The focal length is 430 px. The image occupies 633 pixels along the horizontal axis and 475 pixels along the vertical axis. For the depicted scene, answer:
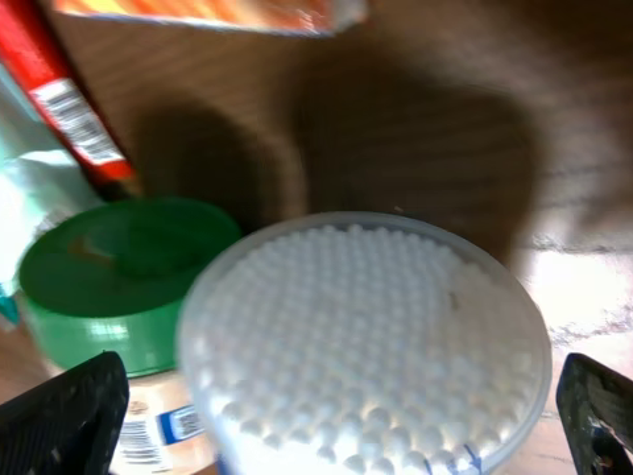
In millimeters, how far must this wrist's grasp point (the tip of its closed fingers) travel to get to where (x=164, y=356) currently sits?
55

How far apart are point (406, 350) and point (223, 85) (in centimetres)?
9.6

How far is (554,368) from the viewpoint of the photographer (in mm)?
129

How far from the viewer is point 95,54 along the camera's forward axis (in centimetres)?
15.0

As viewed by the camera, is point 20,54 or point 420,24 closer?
point 420,24

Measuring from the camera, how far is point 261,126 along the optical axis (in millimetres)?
134

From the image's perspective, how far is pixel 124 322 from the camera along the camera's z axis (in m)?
0.116

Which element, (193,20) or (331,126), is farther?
(331,126)

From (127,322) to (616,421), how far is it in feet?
0.367

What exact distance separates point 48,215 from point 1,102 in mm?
44

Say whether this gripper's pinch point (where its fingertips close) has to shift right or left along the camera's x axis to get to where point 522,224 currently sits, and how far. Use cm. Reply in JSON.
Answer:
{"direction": "right", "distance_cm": 5.0}

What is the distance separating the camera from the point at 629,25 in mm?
81

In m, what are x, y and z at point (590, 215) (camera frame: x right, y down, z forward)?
(0.068, -0.005, 0.102)

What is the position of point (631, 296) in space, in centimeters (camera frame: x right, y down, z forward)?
(8.2, 1.5, 10.7)

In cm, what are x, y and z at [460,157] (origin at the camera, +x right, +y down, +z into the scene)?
(3.8, -2.1, 11.0)

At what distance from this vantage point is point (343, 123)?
0.395 ft

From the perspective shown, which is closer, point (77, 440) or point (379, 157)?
point (77, 440)

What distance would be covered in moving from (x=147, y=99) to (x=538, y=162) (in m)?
0.126

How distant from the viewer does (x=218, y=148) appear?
146 mm

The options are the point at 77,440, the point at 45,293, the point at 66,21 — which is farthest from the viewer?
the point at 66,21

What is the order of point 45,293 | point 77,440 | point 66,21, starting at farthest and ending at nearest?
point 66,21 > point 45,293 > point 77,440

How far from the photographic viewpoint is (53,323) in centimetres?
11.5

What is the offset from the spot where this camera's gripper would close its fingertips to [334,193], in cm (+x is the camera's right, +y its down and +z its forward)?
(0.1, -4.8, 3.9)

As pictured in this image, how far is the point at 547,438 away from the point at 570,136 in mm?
108

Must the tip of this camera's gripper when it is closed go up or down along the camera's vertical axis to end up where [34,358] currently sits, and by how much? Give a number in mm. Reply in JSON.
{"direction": "down", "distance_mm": 58}

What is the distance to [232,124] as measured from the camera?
13.8 cm
